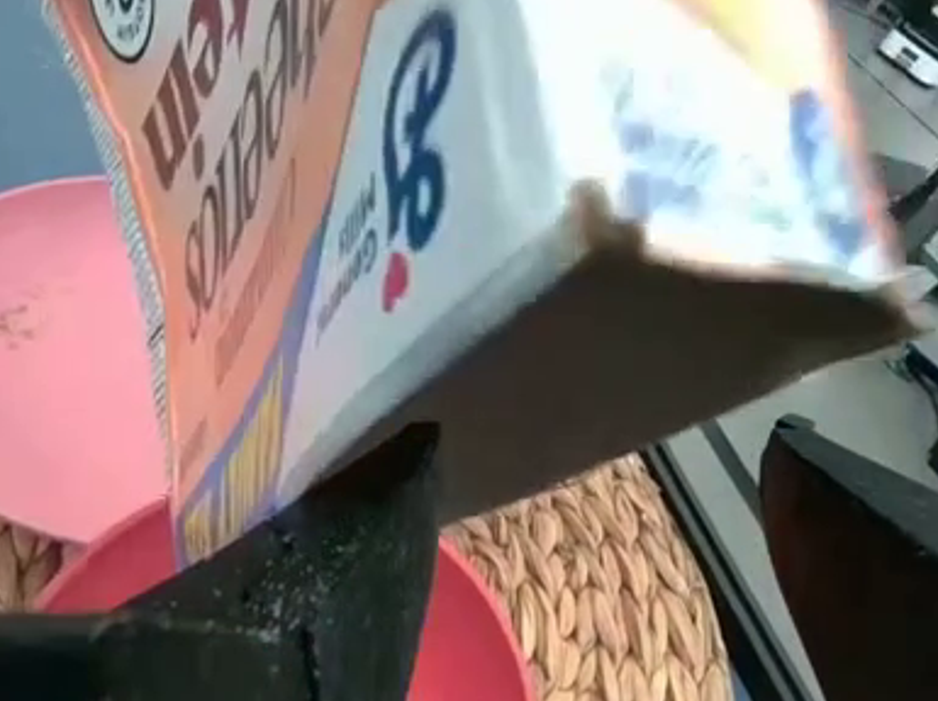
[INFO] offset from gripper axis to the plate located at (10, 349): left by 21.6 centimeters, down by 6.7 centimeters
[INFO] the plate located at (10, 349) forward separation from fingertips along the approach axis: 19.3 centimeters
